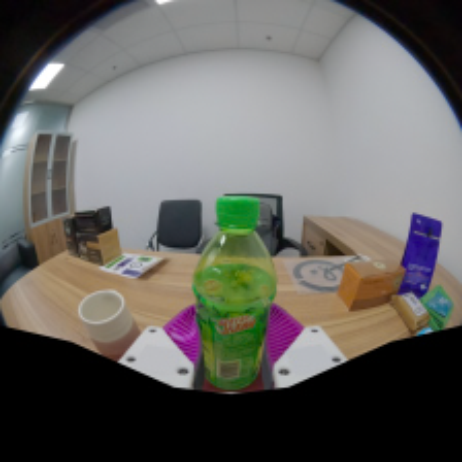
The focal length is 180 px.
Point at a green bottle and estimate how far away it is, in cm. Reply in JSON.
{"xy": [236, 295], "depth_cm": 9.1}
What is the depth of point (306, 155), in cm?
145.3
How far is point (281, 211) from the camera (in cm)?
120.6
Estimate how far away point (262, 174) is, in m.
1.523
